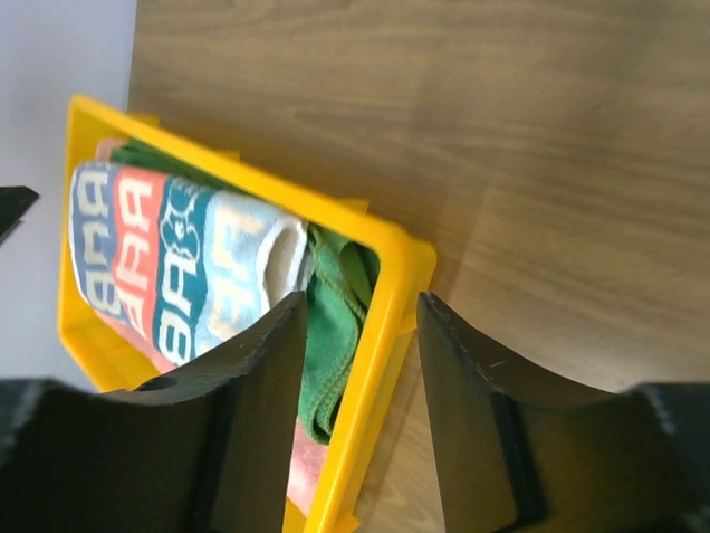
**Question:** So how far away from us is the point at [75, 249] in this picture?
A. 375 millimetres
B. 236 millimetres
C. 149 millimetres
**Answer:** A. 375 millimetres

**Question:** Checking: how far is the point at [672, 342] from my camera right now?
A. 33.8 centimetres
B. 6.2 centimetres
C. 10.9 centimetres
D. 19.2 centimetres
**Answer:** D. 19.2 centimetres

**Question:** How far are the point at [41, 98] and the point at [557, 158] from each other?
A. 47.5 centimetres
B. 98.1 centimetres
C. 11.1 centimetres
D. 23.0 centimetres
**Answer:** A. 47.5 centimetres

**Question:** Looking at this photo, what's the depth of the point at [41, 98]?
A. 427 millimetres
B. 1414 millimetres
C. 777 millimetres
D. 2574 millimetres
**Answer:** A. 427 millimetres

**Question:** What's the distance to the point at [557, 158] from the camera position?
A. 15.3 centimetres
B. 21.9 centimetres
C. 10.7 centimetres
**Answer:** B. 21.9 centimetres

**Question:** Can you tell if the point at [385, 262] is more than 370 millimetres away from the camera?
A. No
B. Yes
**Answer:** A. No

